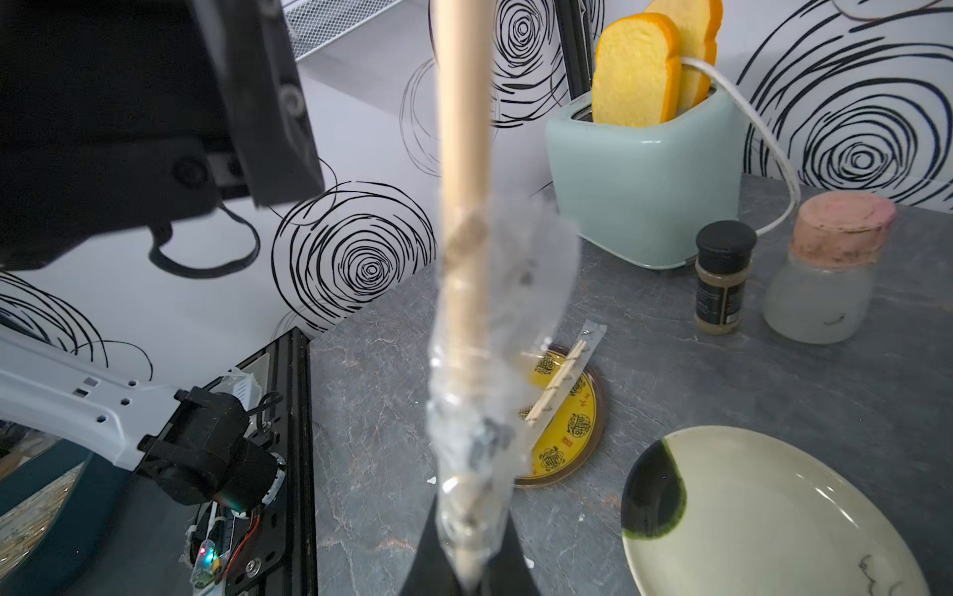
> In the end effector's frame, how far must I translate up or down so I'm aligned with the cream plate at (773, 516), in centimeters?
14.0 centimeters down
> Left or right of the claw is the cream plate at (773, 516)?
Right
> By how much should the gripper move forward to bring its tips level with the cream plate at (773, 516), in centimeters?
Roughly 8.1 centimeters
